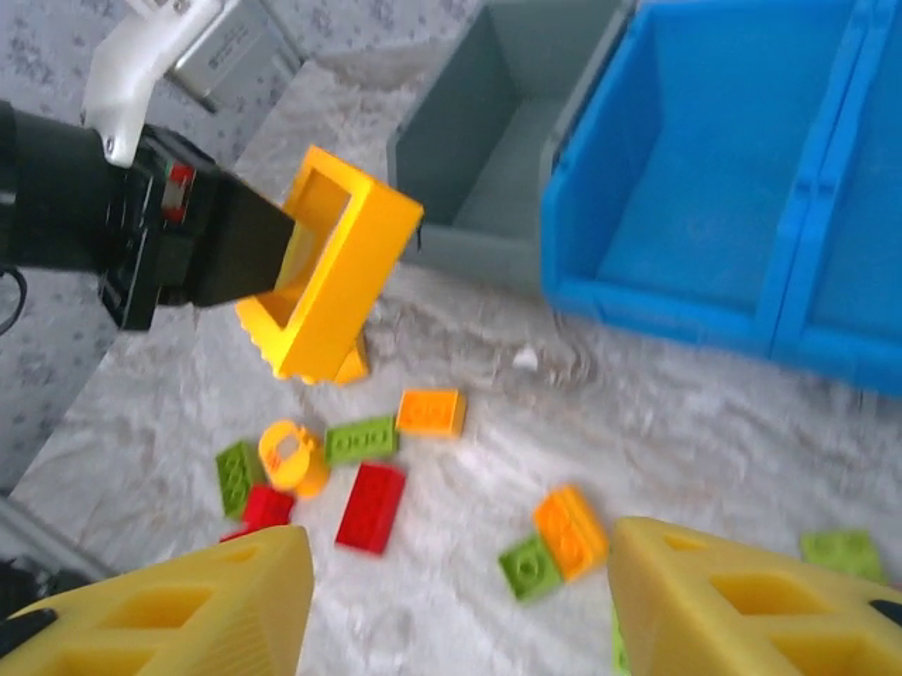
Q1. How far is the fingertip position from the small green brick @ x=527, y=564? Tell me briefly.
A1. approx 278 mm

Q2. Is the blue bin @ x=678, y=197 sitting left or right of the fingertips? Tell me briefly.
A2. Should be right.

Q3. how far forward along the tool axis is the blue bin @ x=678, y=197 relative to the finger tips
Answer in a sentence.
A3. That'd be 388 mm.

